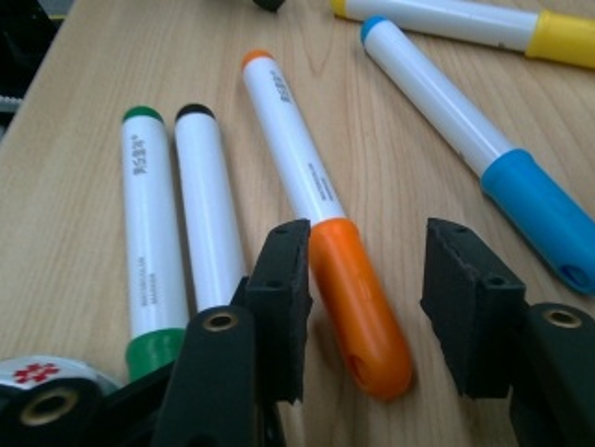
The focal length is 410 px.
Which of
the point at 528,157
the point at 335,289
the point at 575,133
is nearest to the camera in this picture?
the point at 335,289

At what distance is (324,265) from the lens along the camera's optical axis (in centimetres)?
9.5

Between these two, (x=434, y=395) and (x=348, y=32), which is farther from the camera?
(x=348, y=32)

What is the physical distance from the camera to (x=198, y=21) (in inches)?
7.83

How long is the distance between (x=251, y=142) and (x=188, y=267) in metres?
0.055

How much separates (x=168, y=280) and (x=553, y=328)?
0.090 metres

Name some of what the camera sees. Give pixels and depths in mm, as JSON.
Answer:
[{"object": "green marker", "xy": [149, 224], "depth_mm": 120}]

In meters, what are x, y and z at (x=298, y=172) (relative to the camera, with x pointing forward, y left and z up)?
(0.128, -0.001, 0.016)

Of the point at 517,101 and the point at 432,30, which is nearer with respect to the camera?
the point at 517,101

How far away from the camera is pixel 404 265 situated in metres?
0.120

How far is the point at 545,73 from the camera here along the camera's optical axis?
0.513 feet

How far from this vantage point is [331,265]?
93 mm

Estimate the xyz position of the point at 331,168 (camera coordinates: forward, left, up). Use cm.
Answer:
(14.3, -1.2, 1.9)

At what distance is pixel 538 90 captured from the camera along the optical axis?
0.152 meters

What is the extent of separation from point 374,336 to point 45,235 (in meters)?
0.114

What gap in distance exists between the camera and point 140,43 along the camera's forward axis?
0.634 ft

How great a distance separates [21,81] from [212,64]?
0.654ft

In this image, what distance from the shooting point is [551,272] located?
0.372 ft
